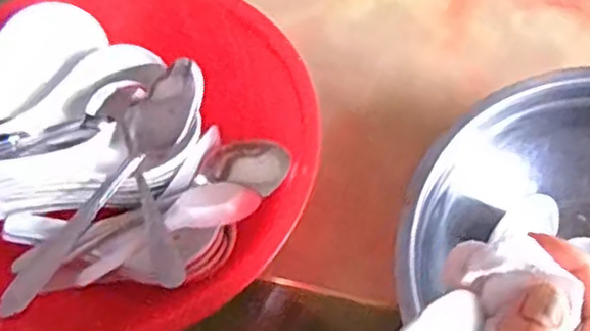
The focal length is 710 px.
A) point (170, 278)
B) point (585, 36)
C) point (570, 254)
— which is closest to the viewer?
point (570, 254)

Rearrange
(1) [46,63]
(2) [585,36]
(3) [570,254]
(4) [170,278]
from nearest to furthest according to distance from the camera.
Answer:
(3) [570,254] → (4) [170,278] → (1) [46,63] → (2) [585,36]

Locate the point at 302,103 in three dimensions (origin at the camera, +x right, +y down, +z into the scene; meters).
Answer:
(0.004, -0.037, 0.427)

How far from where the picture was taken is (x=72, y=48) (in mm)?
468

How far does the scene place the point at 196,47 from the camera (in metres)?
0.472

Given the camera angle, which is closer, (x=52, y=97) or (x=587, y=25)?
(x=52, y=97)

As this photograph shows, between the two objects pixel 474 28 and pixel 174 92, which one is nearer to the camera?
pixel 174 92

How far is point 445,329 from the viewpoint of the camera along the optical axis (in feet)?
0.809

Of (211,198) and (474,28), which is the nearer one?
(211,198)

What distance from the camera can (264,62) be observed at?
447 millimetres

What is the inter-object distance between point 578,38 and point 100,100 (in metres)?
0.352

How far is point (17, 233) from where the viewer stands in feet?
1.389

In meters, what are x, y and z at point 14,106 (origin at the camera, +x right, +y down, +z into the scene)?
(-0.174, -0.037, 0.452)

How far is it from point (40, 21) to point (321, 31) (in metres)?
0.202

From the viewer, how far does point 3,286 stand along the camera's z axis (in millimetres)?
408

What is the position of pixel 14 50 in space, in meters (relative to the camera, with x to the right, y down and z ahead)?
(-0.174, -0.072, 0.452)

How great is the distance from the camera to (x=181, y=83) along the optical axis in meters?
0.427

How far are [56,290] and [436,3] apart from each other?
0.353m

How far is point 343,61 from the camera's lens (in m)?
0.532

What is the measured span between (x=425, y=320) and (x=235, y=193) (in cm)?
20.3

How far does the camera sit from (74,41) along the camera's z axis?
469mm

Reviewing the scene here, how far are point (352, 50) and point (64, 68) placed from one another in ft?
0.677

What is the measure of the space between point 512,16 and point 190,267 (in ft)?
1.059
